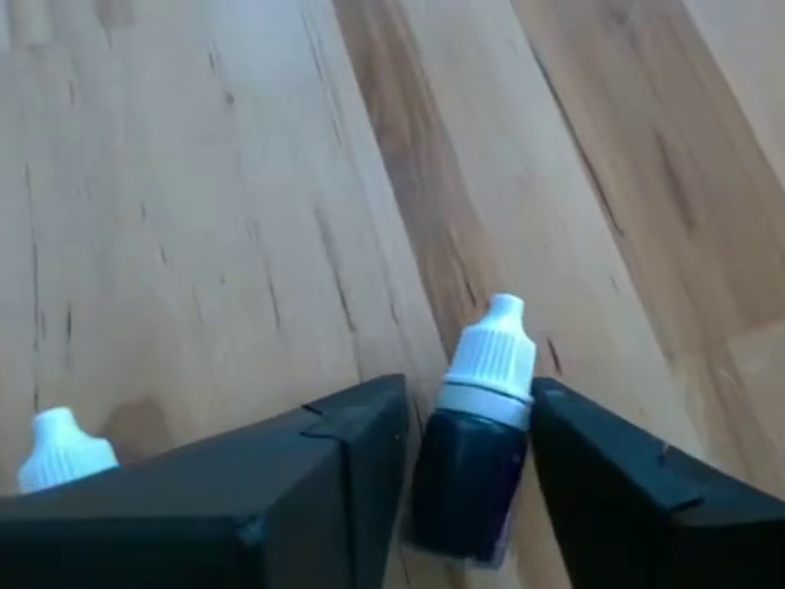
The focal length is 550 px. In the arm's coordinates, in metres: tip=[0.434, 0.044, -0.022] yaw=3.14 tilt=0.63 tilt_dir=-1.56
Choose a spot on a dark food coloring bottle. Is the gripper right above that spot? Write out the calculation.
Dark food coloring bottle: pixel (475, 429)
Going straight down, the gripper lands at: (475, 400)
Gap right in the image ≈ -0.003 m
Gap up in the image ≈ -0.008 m
Image right, in the arm's axes = (cos(yaw), sin(yaw)) = (cos(3.14), sin(3.14)) = (-1.000, 0.002)
Image up, in the arm's axes = (-sin(yaw), cos(yaw)) = (-0.002, -1.000)
Move = gap right · image right + gap up · image up = -0.003 · (-1.000, 0.002) + (-0.008) · (-0.002, -1.000) = (0.003, 0.008) m
Goal = tip + move = (0.434, 0.044) + (0.003, 0.008) = (0.437, 0.052) m
Distance to move = √(0.003² + 0.008²) = 0.009 m
Lined up (within 0.02 m)? 0.009 < 0.02, so yes
